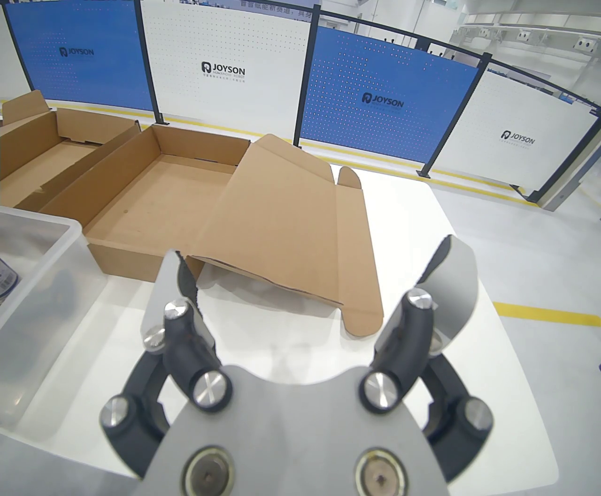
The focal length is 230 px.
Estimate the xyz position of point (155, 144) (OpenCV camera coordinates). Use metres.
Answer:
(-0.311, -0.206, 0.472)

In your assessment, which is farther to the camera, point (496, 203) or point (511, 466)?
point (496, 203)

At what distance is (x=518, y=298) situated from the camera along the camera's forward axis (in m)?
1.416

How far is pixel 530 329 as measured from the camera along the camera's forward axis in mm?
1256

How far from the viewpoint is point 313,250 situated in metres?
0.332

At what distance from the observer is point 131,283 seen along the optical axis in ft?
0.946

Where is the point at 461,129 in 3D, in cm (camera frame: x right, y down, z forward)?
(157.6, -106.8, 209.8)

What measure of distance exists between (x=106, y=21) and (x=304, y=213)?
2.889 m

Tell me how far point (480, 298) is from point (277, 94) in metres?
2.335

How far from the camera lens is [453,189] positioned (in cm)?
229.9

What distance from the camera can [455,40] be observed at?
238.7 centimetres

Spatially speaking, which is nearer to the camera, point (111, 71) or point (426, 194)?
point (426, 194)

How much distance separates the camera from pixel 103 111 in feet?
7.614

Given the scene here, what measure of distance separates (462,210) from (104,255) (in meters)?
2.514

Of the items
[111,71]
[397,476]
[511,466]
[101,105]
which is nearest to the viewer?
[397,476]

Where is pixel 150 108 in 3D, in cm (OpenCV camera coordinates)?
(-157.6, -138.9, 227.7)

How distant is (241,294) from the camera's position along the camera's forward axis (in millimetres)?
304

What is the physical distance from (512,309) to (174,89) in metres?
3.320

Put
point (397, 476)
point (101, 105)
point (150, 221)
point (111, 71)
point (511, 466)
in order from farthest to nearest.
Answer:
point (101, 105)
point (111, 71)
point (150, 221)
point (511, 466)
point (397, 476)

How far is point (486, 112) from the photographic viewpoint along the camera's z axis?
6.422 feet

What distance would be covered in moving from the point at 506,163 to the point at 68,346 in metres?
3.316

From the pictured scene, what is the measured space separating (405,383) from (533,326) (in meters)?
1.916

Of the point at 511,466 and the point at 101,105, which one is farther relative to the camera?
the point at 101,105
